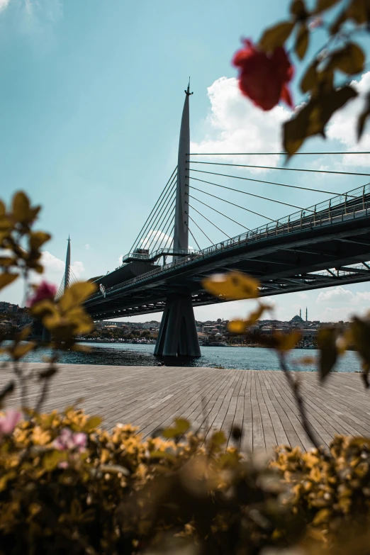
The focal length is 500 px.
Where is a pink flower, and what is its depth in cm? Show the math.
Position in the image: (71, 441)
Edge pixels: (54, 441), (86, 441)
Apparent size = 86 − 54 = 32 px
Physical size ≈ 5.0 cm
Depth = focal length × physical size ÷ apparent size = 500 × 5.0 ÷ 32 = 78.1 cm
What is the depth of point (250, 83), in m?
0.72
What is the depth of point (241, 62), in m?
0.72
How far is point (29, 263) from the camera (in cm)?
75.0
